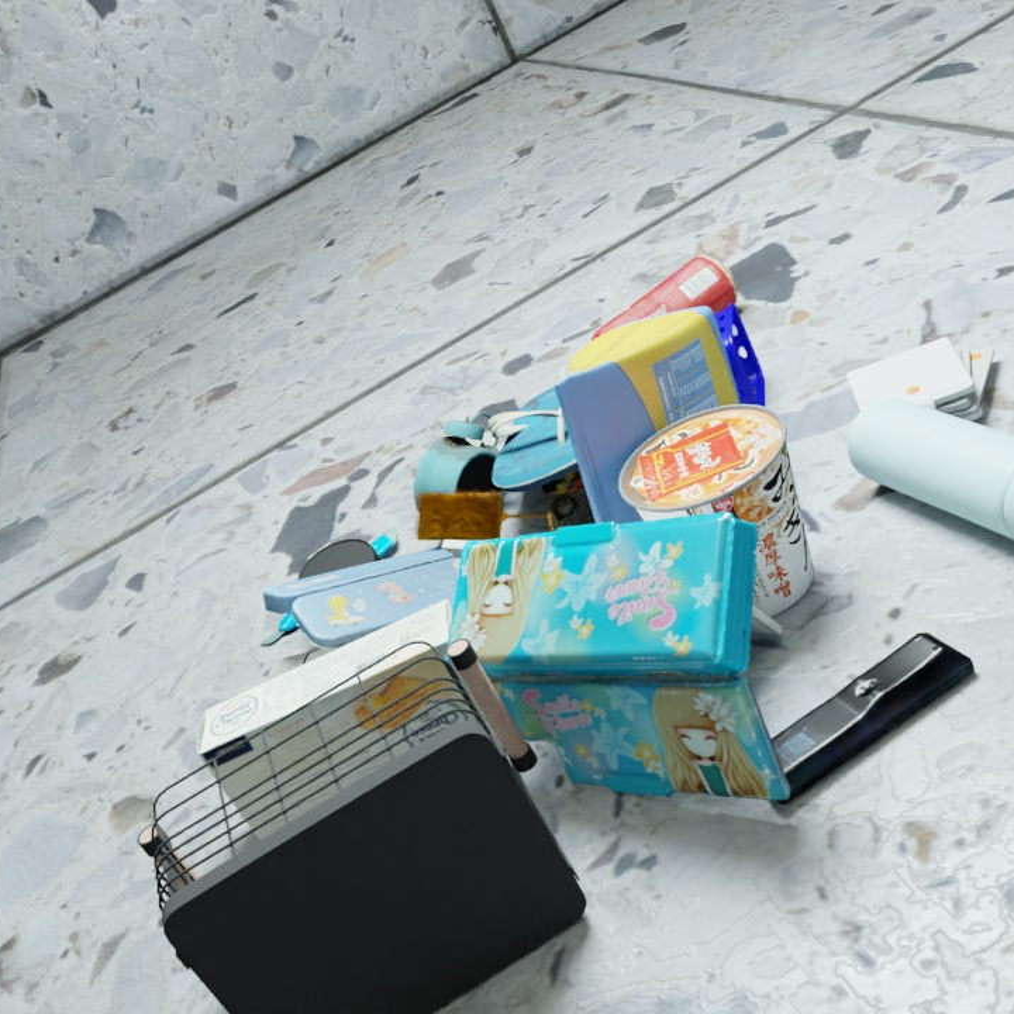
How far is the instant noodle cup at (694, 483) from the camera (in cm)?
93.4
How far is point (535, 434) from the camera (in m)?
1.164
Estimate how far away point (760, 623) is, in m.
0.925
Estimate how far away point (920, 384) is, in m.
1.026
